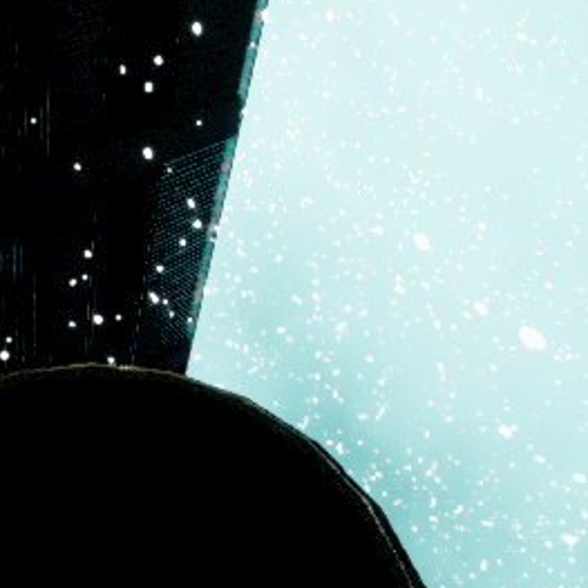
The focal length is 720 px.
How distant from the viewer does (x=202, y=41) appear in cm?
1536

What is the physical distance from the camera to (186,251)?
766 inches

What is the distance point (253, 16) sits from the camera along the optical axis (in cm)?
1629

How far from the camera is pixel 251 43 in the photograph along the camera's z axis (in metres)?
15.5
